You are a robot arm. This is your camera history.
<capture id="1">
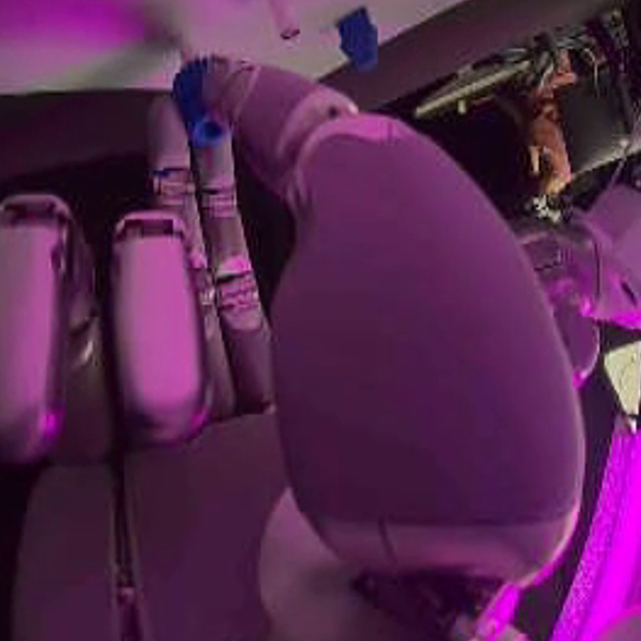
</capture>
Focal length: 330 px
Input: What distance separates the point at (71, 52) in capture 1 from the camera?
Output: Approximately 7.2 centimetres.
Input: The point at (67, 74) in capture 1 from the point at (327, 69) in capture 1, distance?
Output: Approximately 19.7 centimetres.
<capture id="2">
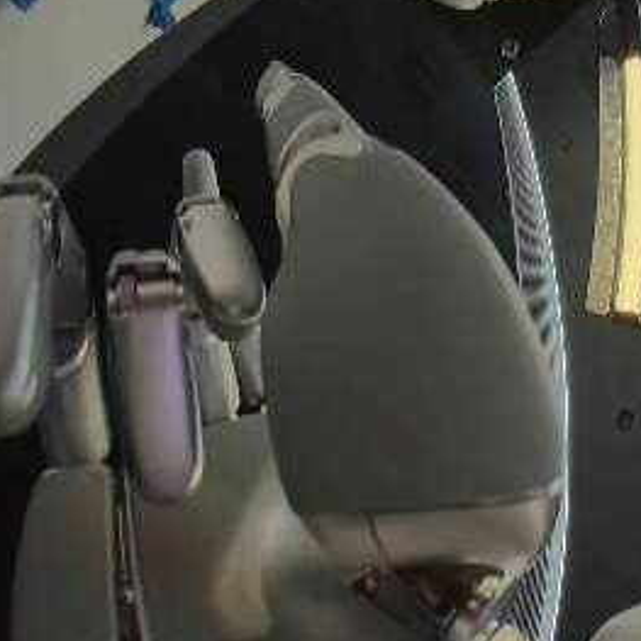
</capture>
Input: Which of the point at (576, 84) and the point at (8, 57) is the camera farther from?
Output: The point at (576, 84).
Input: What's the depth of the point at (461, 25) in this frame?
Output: Approximately 193.2 centimetres.
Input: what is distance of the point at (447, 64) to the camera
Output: Approximately 171.0 centimetres.
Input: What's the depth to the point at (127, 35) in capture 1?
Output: Approximately 8.1 centimetres.
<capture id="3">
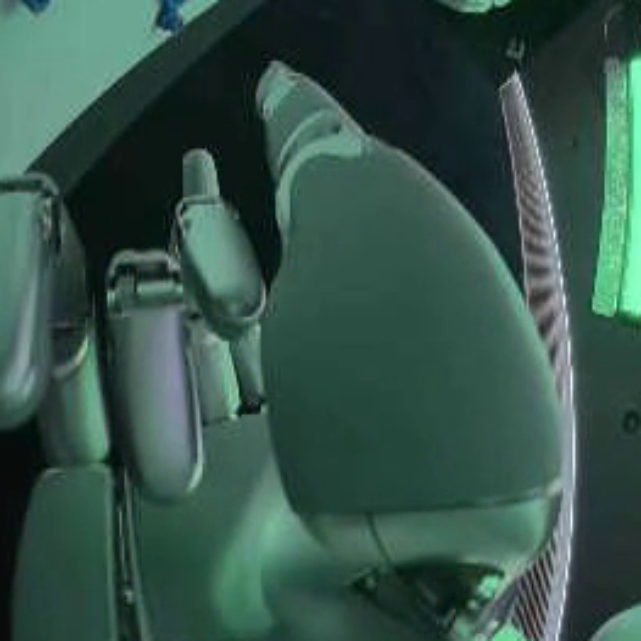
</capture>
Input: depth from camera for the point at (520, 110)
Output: Approximately 189.6 centimetres.
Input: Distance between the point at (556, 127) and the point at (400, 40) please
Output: Approximately 110.4 centimetres.
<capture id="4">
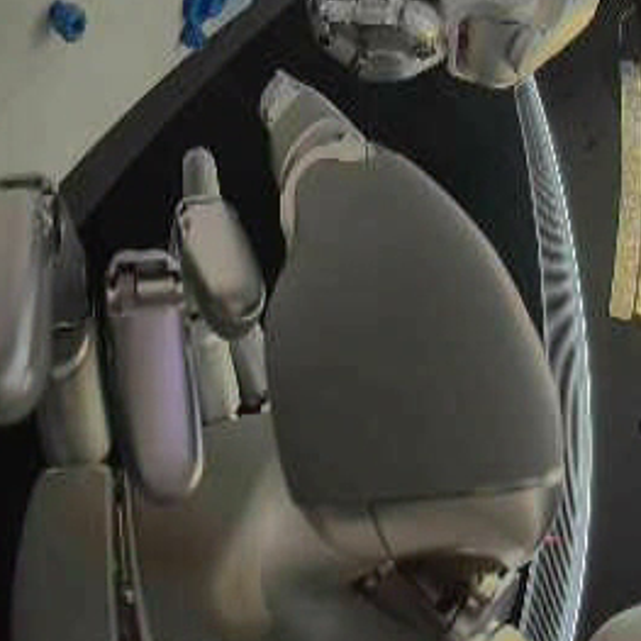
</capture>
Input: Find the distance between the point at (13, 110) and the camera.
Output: Approximately 9.7 centimetres.
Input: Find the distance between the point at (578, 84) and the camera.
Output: Approximately 156.1 centimetres.
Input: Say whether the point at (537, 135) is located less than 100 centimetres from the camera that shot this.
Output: No.
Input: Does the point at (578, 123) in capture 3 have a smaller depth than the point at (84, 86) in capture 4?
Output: No.
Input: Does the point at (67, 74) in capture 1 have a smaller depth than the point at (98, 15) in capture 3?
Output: Yes.
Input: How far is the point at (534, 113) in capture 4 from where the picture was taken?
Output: Approximately 184.4 centimetres.
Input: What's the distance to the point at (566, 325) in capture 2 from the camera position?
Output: Approximately 124.7 centimetres.
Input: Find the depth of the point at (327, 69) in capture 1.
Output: Approximately 22.5 centimetres.
